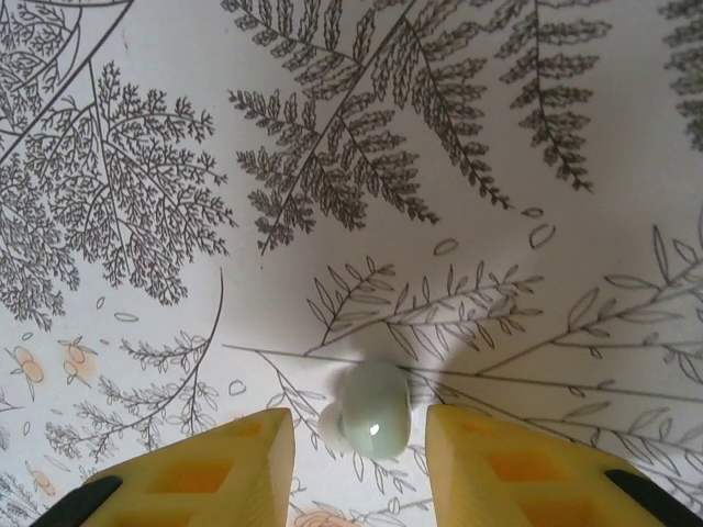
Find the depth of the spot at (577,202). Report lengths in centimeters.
Approximately 7.1 cm.
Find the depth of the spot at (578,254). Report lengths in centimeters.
Approximately 7.3 cm.
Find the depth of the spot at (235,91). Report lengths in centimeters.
Approximately 8.5 cm.
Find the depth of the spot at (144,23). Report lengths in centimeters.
Approximately 8.7 cm.
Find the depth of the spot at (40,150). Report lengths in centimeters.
Approximately 11.1 cm.
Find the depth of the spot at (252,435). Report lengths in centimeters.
Approximately 7.7 cm.
